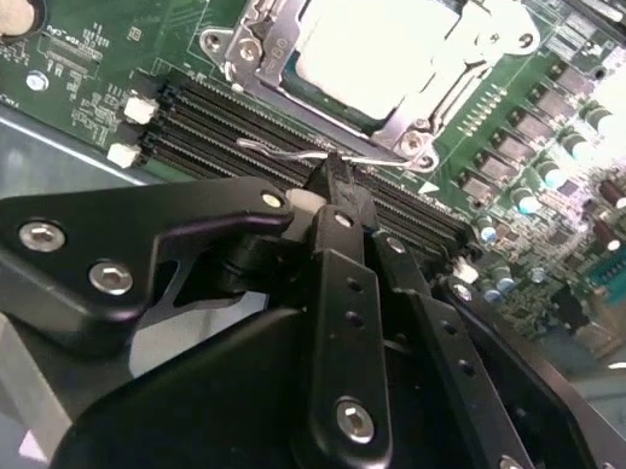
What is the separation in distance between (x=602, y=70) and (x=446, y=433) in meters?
0.155

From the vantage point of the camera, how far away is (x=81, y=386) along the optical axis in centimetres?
6.5

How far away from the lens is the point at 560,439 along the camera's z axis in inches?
3.52

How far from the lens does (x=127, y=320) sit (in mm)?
67

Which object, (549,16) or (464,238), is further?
(464,238)

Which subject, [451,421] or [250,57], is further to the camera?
[250,57]

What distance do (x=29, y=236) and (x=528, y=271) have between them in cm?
21.4

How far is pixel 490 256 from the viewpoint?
22.2 centimetres

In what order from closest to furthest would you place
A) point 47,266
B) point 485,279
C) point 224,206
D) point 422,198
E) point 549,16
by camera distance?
point 47,266 → point 224,206 → point 549,16 → point 422,198 → point 485,279

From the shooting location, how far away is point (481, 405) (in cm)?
7.7

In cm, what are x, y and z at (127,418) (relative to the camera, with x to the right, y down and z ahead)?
(-2.2, 2.2, 5.7)

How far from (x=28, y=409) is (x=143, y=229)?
1.23 inches

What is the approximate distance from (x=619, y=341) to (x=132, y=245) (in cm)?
21.8

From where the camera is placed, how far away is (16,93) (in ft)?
0.585

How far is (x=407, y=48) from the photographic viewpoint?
0.523 ft

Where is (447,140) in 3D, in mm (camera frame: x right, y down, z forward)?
(53, -37, 187)

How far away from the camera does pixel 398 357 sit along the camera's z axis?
91 mm

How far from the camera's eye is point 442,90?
170 mm

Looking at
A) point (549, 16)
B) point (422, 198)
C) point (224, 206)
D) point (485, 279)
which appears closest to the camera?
point (224, 206)

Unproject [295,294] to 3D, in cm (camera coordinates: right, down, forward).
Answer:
(-0.4, 1.2, 9.9)

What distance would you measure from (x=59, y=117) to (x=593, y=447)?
19.7 centimetres

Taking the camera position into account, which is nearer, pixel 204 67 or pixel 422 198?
pixel 204 67

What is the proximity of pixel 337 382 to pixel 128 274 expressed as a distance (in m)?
0.034
